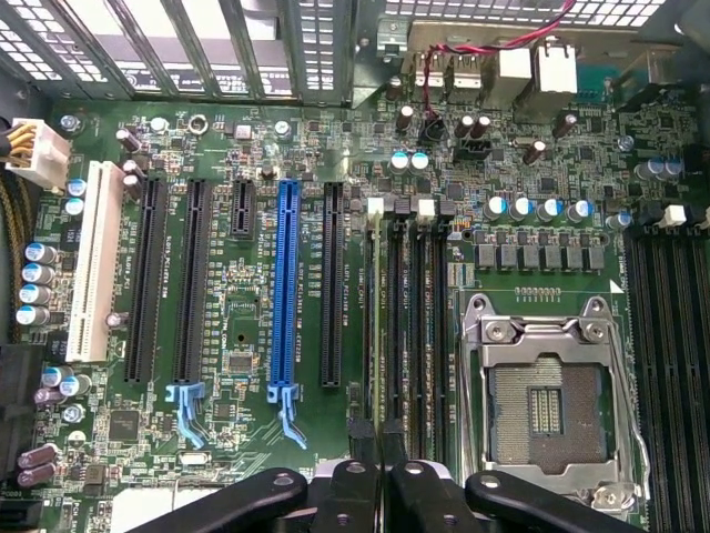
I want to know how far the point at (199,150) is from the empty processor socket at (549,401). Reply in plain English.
The real-world distance between the point at (199,150) and the empty processor socket at (549,401) is approximately 200 mm.
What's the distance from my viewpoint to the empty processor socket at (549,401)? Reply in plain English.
Looking through the camera, the empty processor socket at (549,401) is about 194 mm away.
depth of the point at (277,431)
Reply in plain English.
The point at (277,431) appears at a camera distance of 189 mm.
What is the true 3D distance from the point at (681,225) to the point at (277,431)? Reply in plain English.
A straight line from the point at (681,225) to the point at (277,431) would be 208 mm long.
